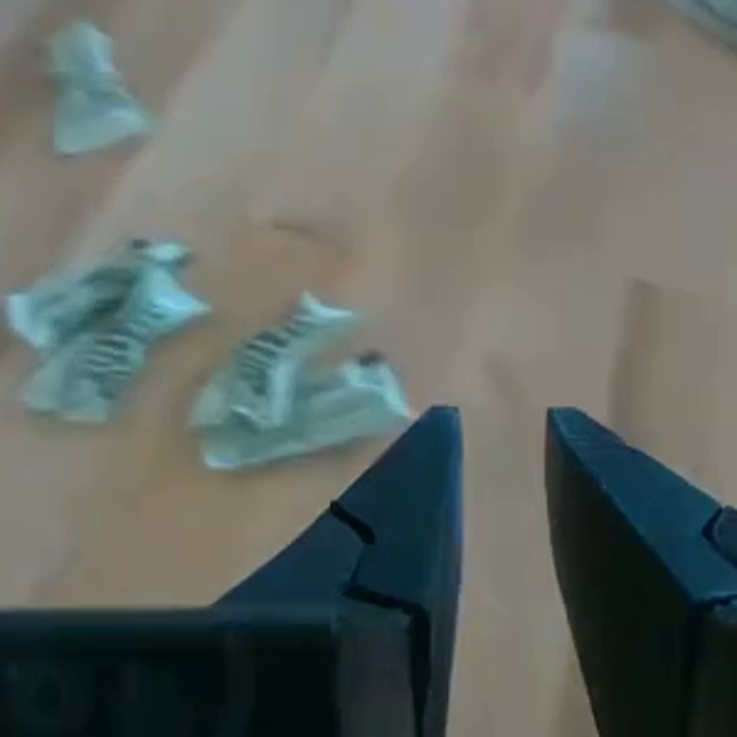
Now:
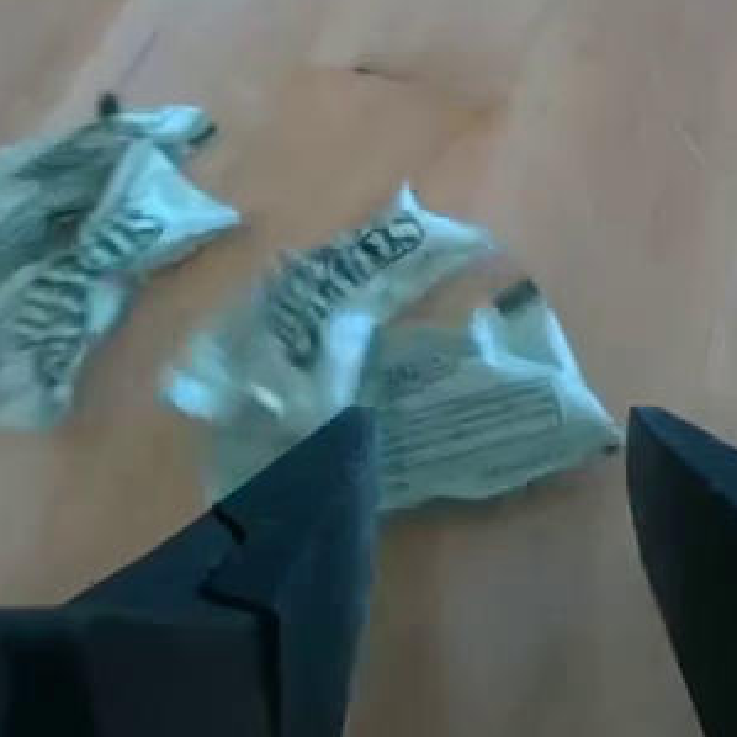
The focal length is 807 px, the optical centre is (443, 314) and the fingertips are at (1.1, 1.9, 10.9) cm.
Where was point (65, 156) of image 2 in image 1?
[105, 271]
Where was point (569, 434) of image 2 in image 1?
[390, 418]
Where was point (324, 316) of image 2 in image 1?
[269, 366]
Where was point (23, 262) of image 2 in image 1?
[79, 331]
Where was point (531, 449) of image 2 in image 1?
[371, 425]
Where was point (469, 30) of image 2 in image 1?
[338, 203]
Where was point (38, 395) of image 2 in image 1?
[98, 403]
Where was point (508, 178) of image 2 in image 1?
[361, 290]
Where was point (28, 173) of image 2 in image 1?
[86, 281]
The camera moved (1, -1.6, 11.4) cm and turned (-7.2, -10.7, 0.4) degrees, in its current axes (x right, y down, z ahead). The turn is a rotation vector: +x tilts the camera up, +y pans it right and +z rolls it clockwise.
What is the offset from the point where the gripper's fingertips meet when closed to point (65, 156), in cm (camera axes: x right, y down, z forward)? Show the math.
Same point in image 1: (105, 271)
Lens distortion: small
Corrected for the turn = (105, 271) rotated by (7.2, 10.7, -0.4) degrees = (267, 175)
Disparity in x = 267 - 65 = 202 px
Pixels from centre = 267 - 443 = -176 px
Depth = (focal length × move right - pixels from centre × move ahead) / disparity = (807 × 1 - (-176) × 11.4) / 202 = (807 - (-2006.4)) / 202 = 2813.4 / 202 = 13.9 cm
Right of the camera = (x - centre x) × depth / focal length = (65 - 443) × 13.9 / 807 = -6.5 cm
Down from the camera = (y - centre y) × depth / focal length = (156 - 314) × 13.9 / 807 = -2.7 cm
Offset = (right, down, depth) - fingertips = (-6.5, -2.7, 13.9) - (1.1, 1.9, 10.9) = (-7.6, -4.6, 3.0) cm
If I closed now, would that point be between the fingertips? no
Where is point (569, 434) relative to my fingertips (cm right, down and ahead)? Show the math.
Same point in image 1: (390, 418)
Lens distortion: small
Corrected for the turn = (390, 418) rotated by (7.2, 10.7, -0.4) degrees = (542, 316)
Disparity in y = 316 - 434 = -118 px
Pixels from centre = 316 - 314 = 2 px
Depth = (focal length × move down - pixels from centre × move ahead) / disparity = (807 × (-1.6) - 2 × 11.4) / (-118) = (-1291.2 - 22.8) / (-118) = -1314 / (-118) = 11.1 cm
Right of the camera = (x - centre x) × depth / focal length = (569 - 443) × 11.1 / 807 = 1.7 cm
Down from the camera = (y - centre y) × depth / focal length = (434 - 314) × 11.1 / 807 = 1.7 cm
Offset = (right, down, depth) - fingertips = (1.7, 1.7, 11.1) - (1.1, 1.9, 10.9) = (0.6, -0.2, 0.2) cm
If I closed now, would that point be between the fingertips? yes
